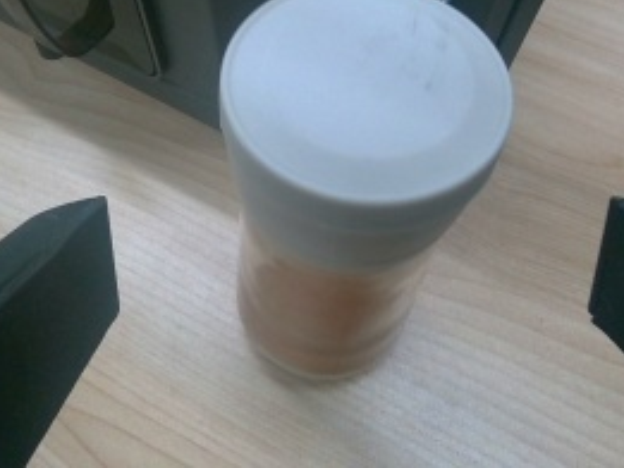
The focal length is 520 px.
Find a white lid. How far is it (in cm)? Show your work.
Pixel: (366, 91)
Endpoints: (223, 124), (508, 124)
Span in pixels = 508 - 223 = 285 px
Actual span: about 4.8 cm
Distance = focal length * actual span / span in pixels = 520 * 4.8 / 285 = 8.8 cm
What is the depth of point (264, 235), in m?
0.11
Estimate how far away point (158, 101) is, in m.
0.25
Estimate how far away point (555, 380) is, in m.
0.19
